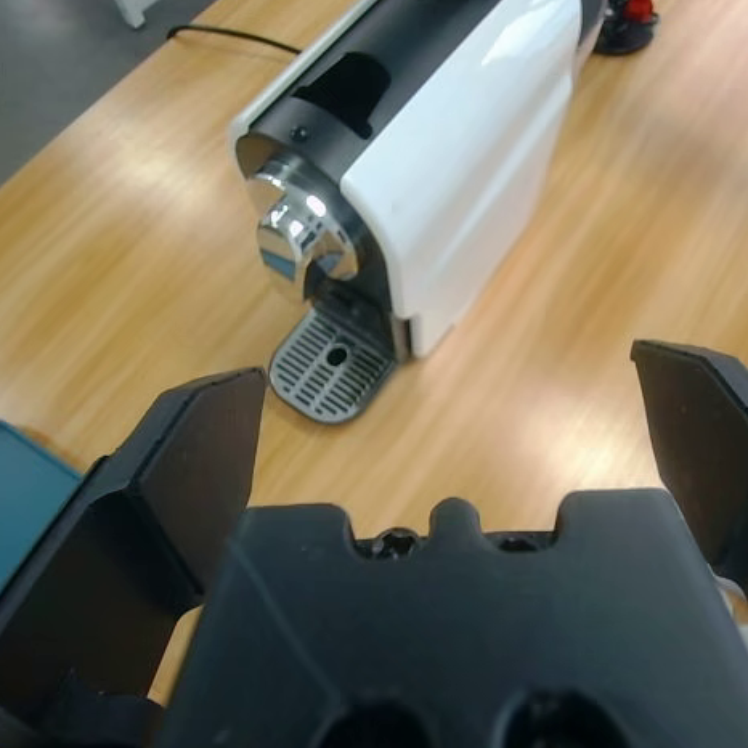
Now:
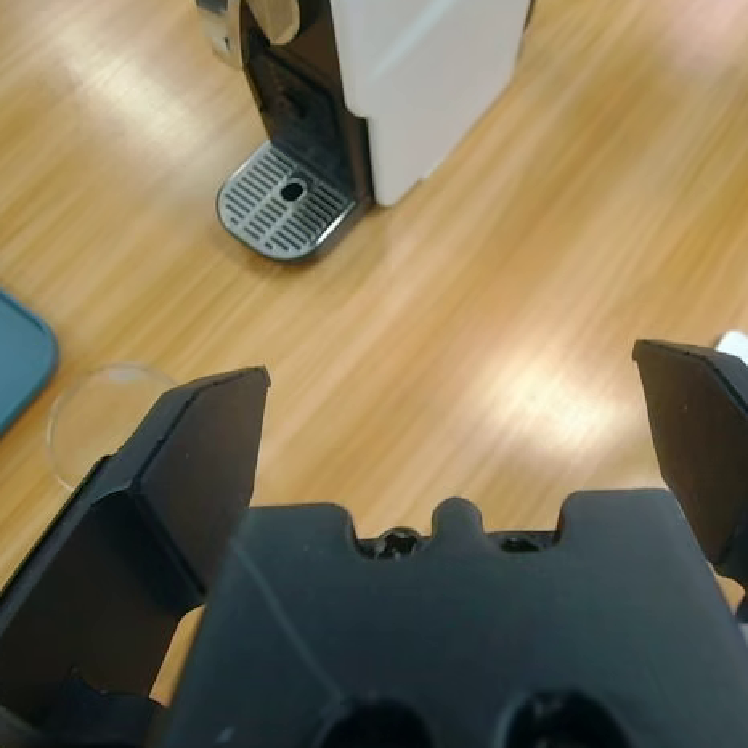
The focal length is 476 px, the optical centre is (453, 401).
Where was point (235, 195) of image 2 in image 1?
[285, 364]
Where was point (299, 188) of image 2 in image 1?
[343, 352]
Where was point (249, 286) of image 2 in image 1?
[300, 441]
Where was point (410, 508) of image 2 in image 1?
hidden
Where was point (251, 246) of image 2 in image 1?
[303, 412]
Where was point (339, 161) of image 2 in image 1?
[382, 334]
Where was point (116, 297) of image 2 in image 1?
hidden
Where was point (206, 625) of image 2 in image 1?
on the gripper
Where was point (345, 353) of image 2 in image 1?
[393, 503]
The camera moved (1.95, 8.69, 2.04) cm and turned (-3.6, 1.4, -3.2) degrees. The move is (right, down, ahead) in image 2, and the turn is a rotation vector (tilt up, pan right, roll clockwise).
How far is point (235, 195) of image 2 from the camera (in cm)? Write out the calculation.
Match in image 1: (285, 364)
Lens distortion: small
Without the rotation = (285, 364) rotated by (3.6, -1.4, 3.2) degrees = (274, 323)
Disparity in y = 323 - 195 = 128 px
Pixels from centre = 323 - 401 = -78 px
Depth = (focal length * move down - pixels from centre * move ahead) / disparity = (476 * 8.69 - (-78) * 2.04) / 128 = (4136.44 - (-159.12)) / 128 = 4295.56 / 128 = 33.6 cm
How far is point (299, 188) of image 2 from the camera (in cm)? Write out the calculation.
Match in image 1: (343, 352)
Lens distortion: small
Without the rotation = (343, 352) rotated by (3.6, -1.4, 3.2) degrees = (333, 315)
Disparity in y = 315 - 188 = 127 px
Pixels from centre = 315 - 401 = -86 px
Depth = (focal length * move down - pixels from centre * move ahead) / disparity = (476 * 8.69 - (-86) * 2.04) / 127 = (4136.44 - (-175.44)) / 127 = 4311.88 / 127 = 34.0 cm
